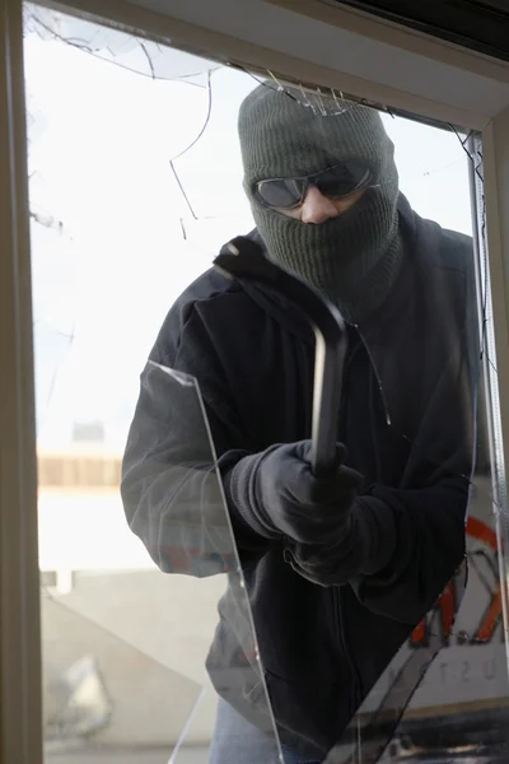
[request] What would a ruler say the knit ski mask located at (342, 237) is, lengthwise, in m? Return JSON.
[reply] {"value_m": 0.31}
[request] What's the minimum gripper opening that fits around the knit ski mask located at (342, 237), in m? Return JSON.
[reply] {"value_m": 0.18}
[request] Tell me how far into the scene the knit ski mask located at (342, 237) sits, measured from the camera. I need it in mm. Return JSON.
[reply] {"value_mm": 1813}
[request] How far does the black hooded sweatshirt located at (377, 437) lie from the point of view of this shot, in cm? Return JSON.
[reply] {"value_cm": 182}
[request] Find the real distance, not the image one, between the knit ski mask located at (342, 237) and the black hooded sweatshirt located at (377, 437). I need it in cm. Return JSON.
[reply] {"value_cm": 25}
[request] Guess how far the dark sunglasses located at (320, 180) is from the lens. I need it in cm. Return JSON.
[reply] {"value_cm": 179}
